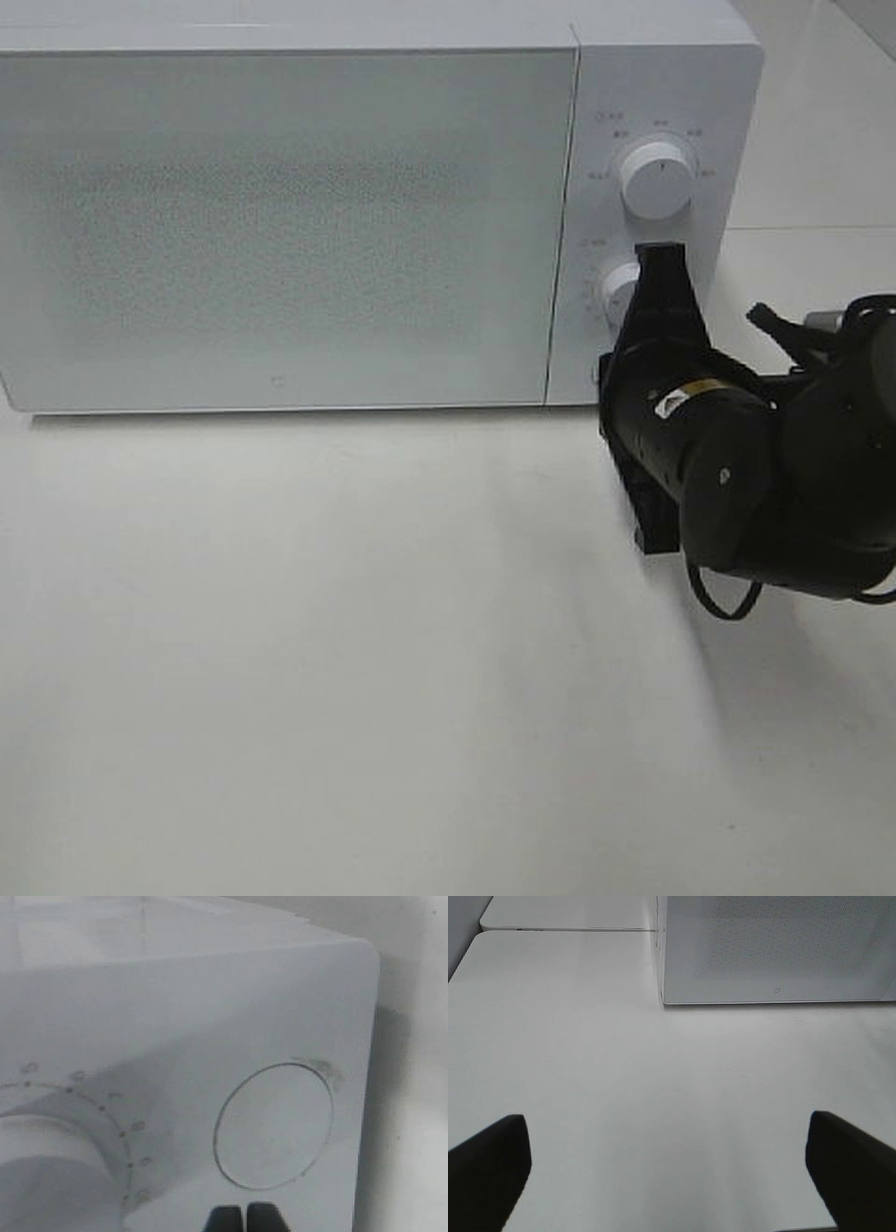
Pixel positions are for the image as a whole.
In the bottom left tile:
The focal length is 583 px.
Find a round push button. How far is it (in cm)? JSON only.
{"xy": [274, 1126], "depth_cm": 14.9}
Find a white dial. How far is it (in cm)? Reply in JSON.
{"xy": [21, 1210], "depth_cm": 10.9}
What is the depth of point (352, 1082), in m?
0.156
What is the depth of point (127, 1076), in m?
0.126
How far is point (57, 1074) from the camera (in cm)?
11.9
